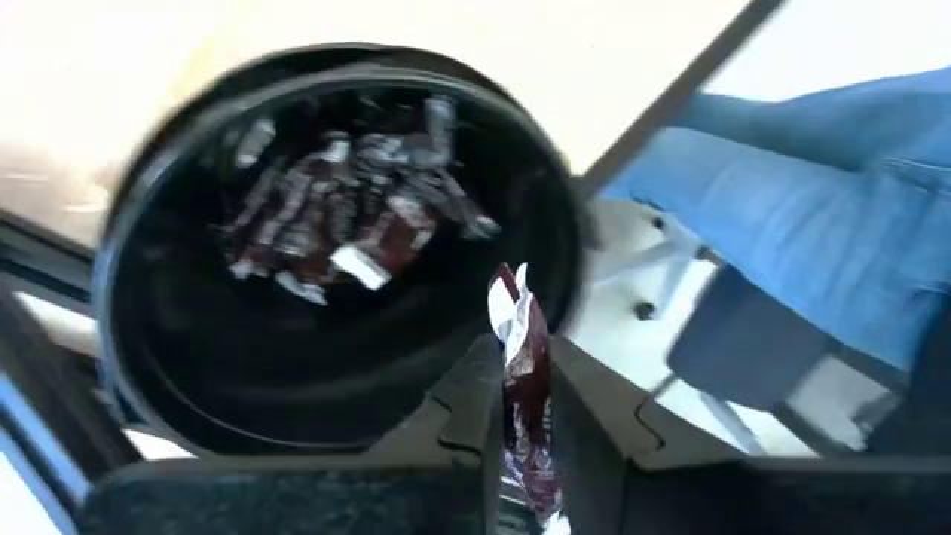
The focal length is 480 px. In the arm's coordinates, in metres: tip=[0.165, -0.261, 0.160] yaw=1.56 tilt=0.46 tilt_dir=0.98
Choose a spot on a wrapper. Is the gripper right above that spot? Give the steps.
Wrapper: at (513, 303)
Going straight down, the gripper lands at: (372, 139)
Offset right in the picture ≈ 0.000 m
Offset up in the picture ≈ 0.010 m (measured in the arm's xy plane; from this camera angle, the point appears below the landing spot)
Picture right, in the arm's axes = (cos(yaw), sin(yaw)) = (cos(1.56), sin(1.56)) = (0.011, 1.000)
Picture up, in the arm's axes = (-sin(yaw), cos(yaw)) = (-1.000, 0.011)
Move = offset right × picture right + offset up × picture up = 0.000 × (0.011, 1.000) + 0.010 × (-1.000, 0.011) = (-0.010, 0.000) m
New position = tip + move = (0.165, -0.261) + (-0.010, 0.000) = (0.155, -0.261) m
Length of the move = √((-0.010)² + 0.000²) = 0.010 m
Lined up (within 0.02 m)? 0.010 < 0.02, so yes
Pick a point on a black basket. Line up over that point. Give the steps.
Black basket: at (180, 373)
Going straight down, the gripper lands at: (372, 139)
Offset right in the picture ≈ -0.084 m
Offset up in the picture ≈ -0.027 m
Picture right, in the arm's axes = (cos(yaw), sin(yaw)) = (cos(1.56), sin(1.56)) = (0.011, 1.000)
Picture up, in the arm's axes = (-sin(yaw), cos(yaw)) = (-1.000, 0.011)
Move = offset right × picture right + offset up × picture up = -0.084 × (0.011, 1.000) + (-0.027) × (-1.000, 0.011) = (0.026, -0.084) m
New position = tip + move = (0.165, -0.261) + (0.026, -0.084) = (0.191, -0.345) m
Length of the move = √(0.026² + (-0.084)²) = 0.088 m
Lined up before moving (within 0.02 m)? 0.088 ≥ 0.02, so no
